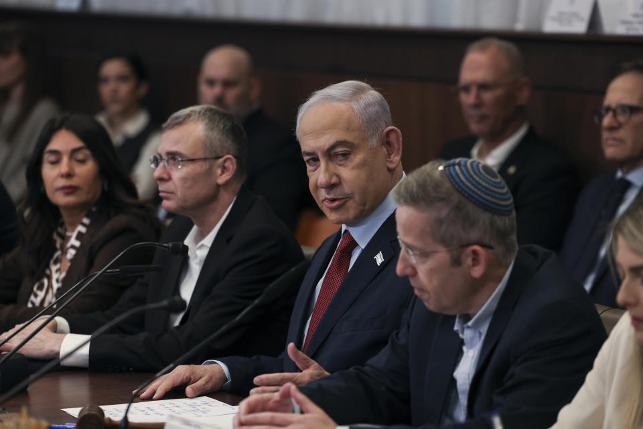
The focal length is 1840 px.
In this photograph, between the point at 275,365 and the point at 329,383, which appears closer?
the point at 329,383

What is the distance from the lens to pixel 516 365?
4152 mm

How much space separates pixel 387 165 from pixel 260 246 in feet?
2.86

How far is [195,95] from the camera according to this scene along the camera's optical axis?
13.8 m

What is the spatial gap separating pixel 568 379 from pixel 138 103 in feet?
32.7

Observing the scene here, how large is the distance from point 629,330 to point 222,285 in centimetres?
267

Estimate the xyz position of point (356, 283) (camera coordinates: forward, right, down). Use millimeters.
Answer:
(5359, 103, 202)

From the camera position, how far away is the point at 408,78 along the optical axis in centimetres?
1129

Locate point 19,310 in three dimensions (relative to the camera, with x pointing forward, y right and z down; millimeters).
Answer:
(7066, -1164, 367)

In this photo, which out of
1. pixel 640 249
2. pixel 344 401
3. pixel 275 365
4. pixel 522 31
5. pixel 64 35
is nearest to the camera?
pixel 640 249

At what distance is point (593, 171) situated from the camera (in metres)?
9.48

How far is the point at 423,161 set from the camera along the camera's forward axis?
36.4 feet

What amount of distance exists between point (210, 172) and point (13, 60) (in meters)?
7.97

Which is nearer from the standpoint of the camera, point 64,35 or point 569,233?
point 569,233

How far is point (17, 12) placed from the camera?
53.2ft

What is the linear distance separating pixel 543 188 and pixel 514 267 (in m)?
4.75

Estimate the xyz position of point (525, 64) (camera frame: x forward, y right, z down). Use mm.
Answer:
(10086, 1120, -826)

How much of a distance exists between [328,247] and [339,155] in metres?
0.40

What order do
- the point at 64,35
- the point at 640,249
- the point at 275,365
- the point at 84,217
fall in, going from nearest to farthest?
the point at 640,249 → the point at 275,365 → the point at 84,217 → the point at 64,35

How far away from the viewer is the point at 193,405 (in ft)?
16.6

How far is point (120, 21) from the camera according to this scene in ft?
49.2

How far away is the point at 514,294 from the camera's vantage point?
4328 mm
